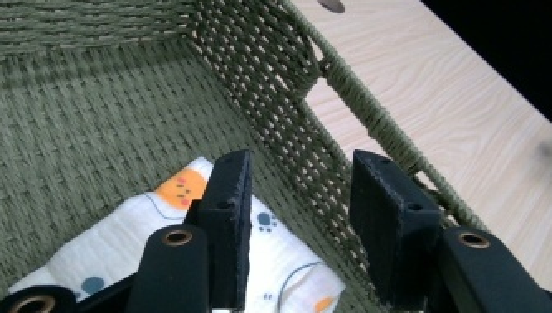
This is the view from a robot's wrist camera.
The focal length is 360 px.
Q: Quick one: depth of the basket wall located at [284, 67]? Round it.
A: 26 centimetres.
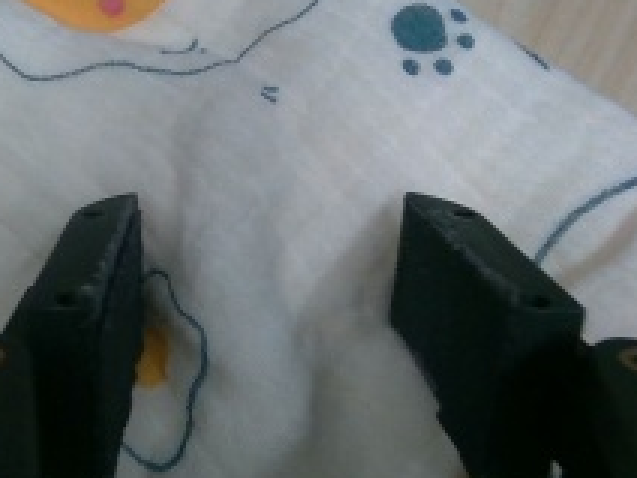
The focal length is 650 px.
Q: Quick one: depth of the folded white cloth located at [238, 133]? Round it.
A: 10 centimetres.
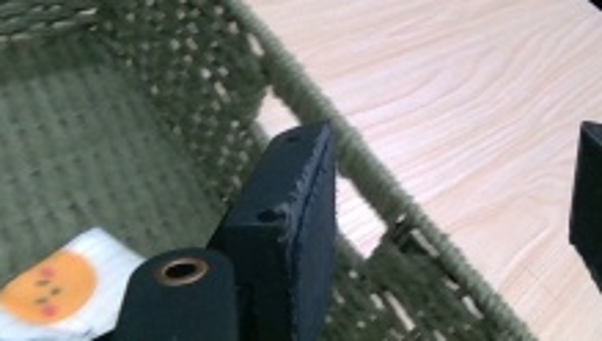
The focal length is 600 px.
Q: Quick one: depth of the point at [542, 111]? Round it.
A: 47 centimetres.
